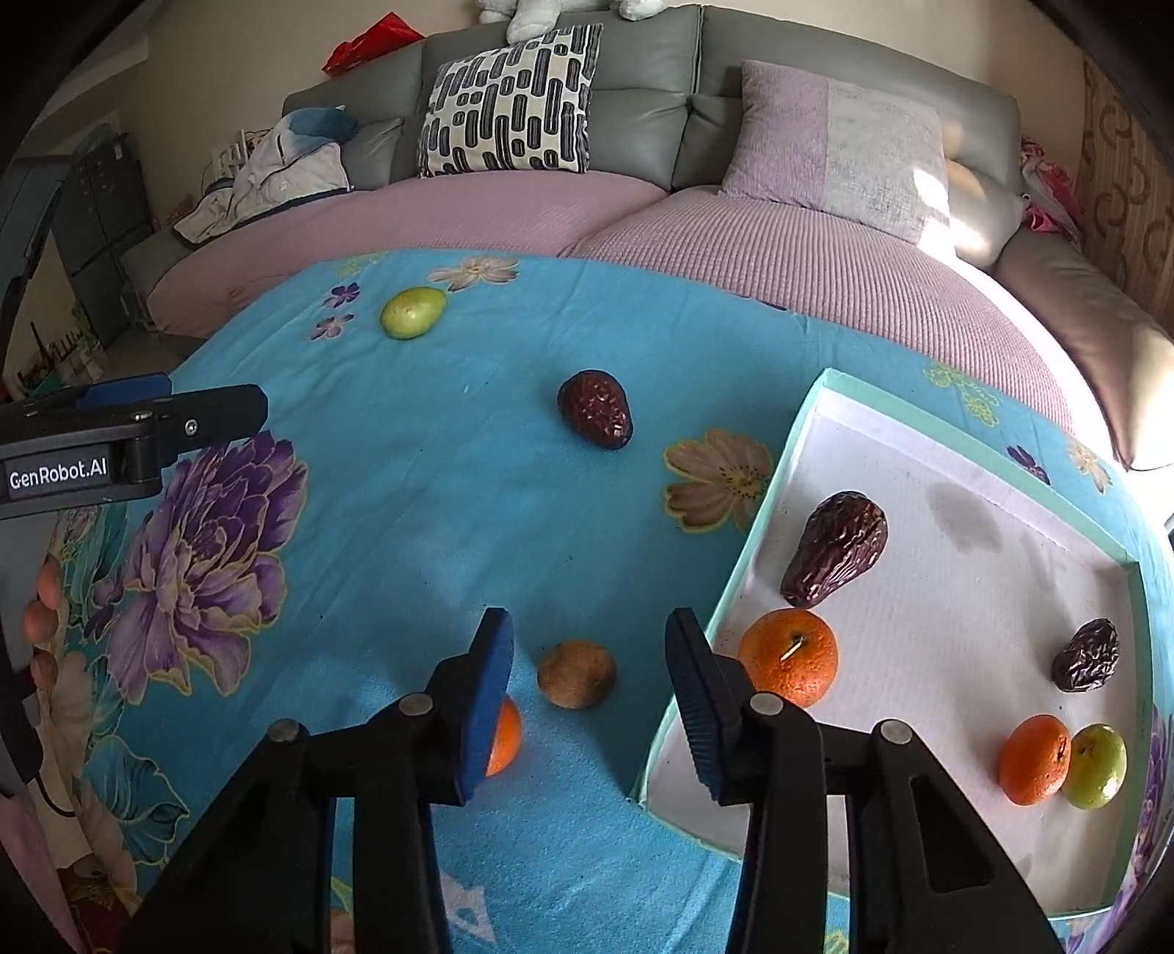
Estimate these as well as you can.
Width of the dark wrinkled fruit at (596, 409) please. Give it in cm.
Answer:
4.5 cm
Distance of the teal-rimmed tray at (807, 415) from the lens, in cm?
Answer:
20.2 cm
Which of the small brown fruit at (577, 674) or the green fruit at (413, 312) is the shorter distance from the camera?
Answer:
The small brown fruit
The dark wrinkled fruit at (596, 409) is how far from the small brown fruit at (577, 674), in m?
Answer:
0.127 m
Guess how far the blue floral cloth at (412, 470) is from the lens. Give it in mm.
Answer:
219 mm
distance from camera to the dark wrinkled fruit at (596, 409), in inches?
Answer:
8.5 in
